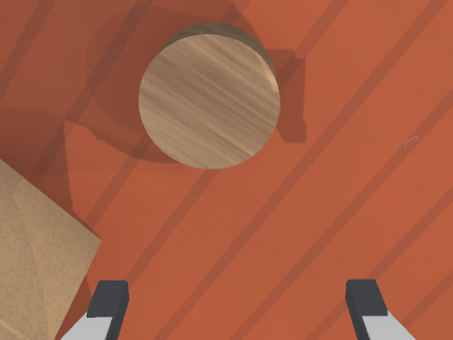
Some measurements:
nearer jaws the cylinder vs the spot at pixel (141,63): cylinder
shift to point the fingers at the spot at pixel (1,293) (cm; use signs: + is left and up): 7.2, -1.0
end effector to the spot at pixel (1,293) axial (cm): 1.1
